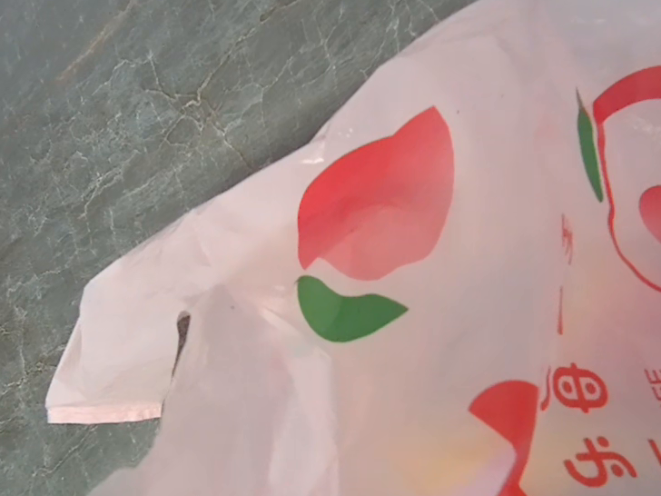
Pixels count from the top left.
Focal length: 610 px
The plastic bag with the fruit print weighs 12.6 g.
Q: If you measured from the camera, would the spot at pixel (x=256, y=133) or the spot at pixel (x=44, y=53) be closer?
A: The spot at pixel (x=256, y=133)
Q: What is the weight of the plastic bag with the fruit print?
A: The plastic bag weighs 12.6 g.
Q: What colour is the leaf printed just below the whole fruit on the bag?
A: Dark green
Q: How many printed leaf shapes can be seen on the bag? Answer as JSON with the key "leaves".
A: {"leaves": 2}
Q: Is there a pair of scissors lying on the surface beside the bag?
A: No, there are no scissors beside the bag.
